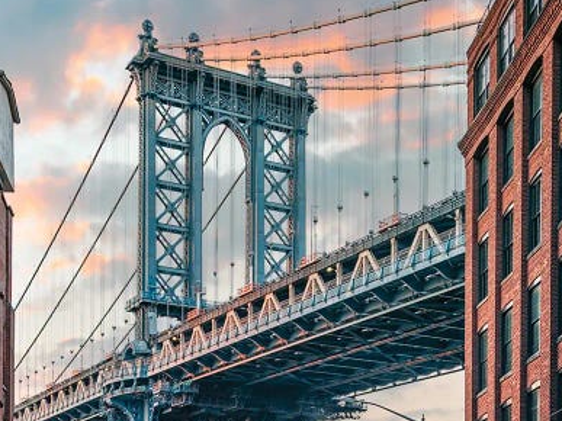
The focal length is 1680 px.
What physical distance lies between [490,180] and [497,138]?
5.68ft

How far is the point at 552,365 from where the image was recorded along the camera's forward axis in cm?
4351

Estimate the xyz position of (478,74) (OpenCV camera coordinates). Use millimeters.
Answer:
(6708, -4611, 57394)

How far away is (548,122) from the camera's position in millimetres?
44579

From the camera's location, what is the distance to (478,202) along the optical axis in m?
55.9

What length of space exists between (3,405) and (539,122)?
21500mm

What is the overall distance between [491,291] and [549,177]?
8.41m

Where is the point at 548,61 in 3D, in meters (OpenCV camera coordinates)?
(7.12, -3.97, 45.08)

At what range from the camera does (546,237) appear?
4422cm

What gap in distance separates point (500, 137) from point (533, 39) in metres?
5.55

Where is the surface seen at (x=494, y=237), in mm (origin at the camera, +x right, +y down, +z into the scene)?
(6518, 822, 51523)

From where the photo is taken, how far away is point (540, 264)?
45426 millimetres

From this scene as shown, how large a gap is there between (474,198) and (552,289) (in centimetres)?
1236

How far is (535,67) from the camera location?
155 ft

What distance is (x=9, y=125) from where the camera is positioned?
4969 centimetres

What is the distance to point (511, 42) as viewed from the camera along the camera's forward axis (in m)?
51.6

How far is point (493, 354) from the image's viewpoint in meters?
51.2

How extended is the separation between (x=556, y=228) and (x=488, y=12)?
13168mm
